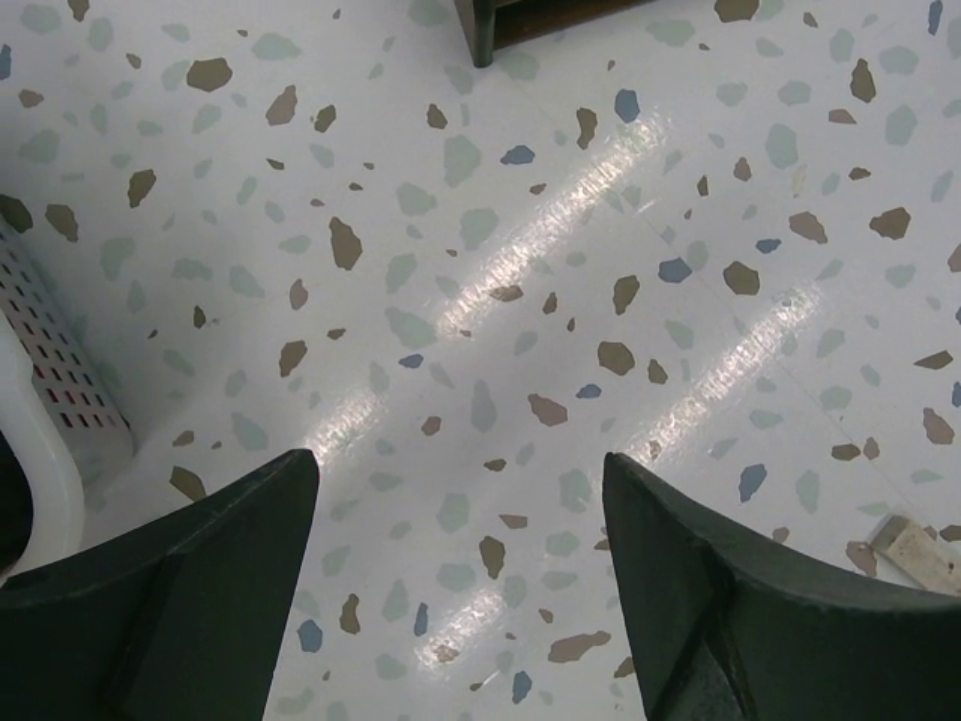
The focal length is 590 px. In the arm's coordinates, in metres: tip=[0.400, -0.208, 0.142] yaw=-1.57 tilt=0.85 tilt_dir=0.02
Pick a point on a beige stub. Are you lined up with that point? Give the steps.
Beige stub: pixel (903, 541)
Spot straight below the gripper: (475, 418)
Gap right in the image ≈ 0.200 m
Gap up in the image ≈ -0.056 m
Image right, in the arm's axes = (cos(yaw), sin(yaw)) = (cos(-1.57), sin(-1.57)) = (0.001, -1.000)
Image up, in the arm's axes = (-sin(yaw), cos(yaw)) = (1.000, 0.001)
Move = gap right × image right + gap up × image up = 0.200 × (0.001, -1.000) + (-0.056) × (1.000, 0.001) = (-0.056, -0.200) m
New position = tip + move = (0.400, -0.208) + (-0.056, -0.200) = (0.344, -0.408) m
Distance to move = √((-0.056)² + (-0.200)²) = 0.208 m
Lined up (within 0.02 m)? 0.208 ≥ 0.02, so no
